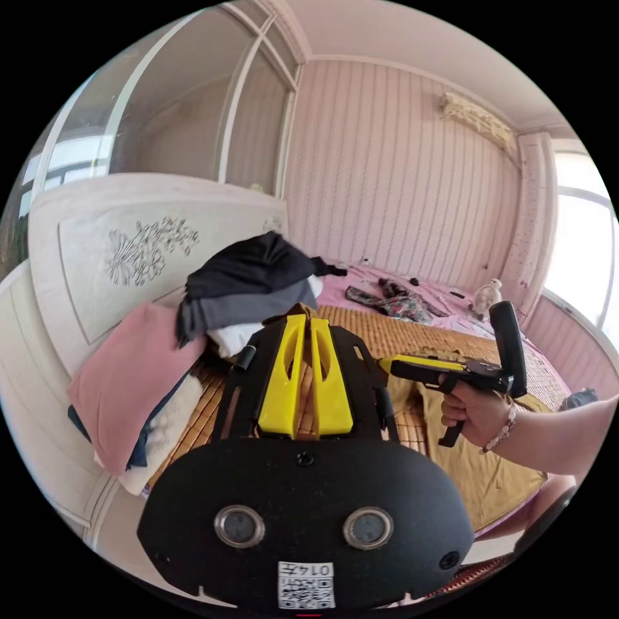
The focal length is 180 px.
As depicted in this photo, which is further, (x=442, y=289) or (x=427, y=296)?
(x=442, y=289)

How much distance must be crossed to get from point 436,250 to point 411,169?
81.0cm

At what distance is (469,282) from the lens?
59.04 inches

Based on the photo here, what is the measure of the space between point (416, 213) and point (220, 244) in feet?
5.368

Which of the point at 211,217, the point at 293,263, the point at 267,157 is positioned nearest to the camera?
the point at 293,263

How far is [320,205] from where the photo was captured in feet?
4.921

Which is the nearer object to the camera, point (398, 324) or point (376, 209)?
point (398, 324)

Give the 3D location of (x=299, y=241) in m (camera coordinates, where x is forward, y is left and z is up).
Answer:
(1.702, 0.114, 0.732)

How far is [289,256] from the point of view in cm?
39.1

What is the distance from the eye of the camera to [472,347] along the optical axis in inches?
24.28

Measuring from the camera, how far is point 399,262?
160.5 cm

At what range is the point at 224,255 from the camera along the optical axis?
37.3cm

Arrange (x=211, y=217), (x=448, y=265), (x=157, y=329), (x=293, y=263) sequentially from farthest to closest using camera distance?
(x=448, y=265)
(x=211, y=217)
(x=293, y=263)
(x=157, y=329)

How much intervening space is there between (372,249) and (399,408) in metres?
1.555

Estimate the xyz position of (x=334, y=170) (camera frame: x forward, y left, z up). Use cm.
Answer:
(131.7, -21.5, 130.5)

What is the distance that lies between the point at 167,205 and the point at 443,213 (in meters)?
2.015

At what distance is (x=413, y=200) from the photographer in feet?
4.265

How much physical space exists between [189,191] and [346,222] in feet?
4.474

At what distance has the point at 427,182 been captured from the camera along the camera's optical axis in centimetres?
117.5

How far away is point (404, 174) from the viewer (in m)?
1.199

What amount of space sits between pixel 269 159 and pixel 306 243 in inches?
35.64

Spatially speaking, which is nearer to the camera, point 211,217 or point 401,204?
point 211,217

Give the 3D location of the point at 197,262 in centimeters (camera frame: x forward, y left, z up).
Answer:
(60.7, 44.1, 20.8)
